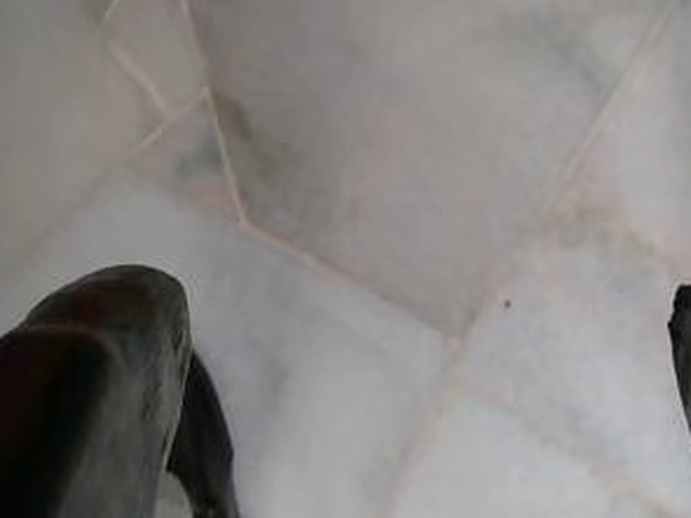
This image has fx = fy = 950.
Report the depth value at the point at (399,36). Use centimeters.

About 63.4 cm

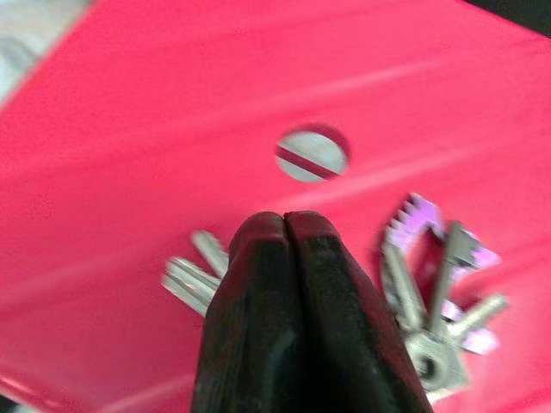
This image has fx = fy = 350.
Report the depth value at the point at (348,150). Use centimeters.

About 14.3 cm

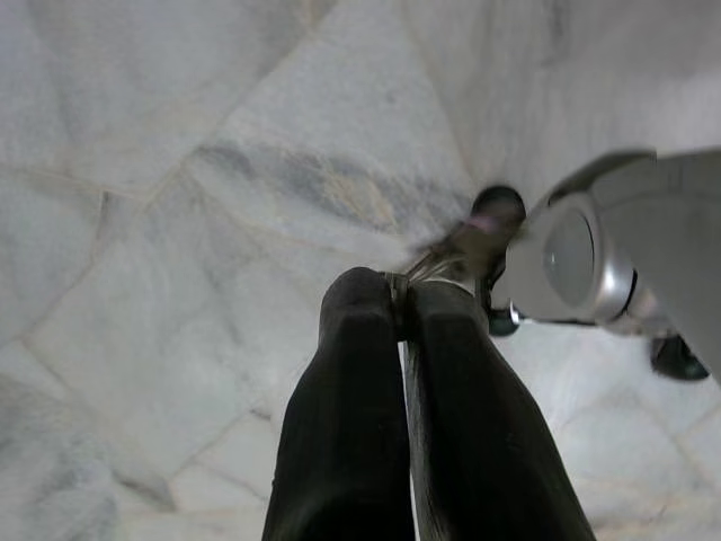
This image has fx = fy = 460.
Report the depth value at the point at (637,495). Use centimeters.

About 64.7 cm

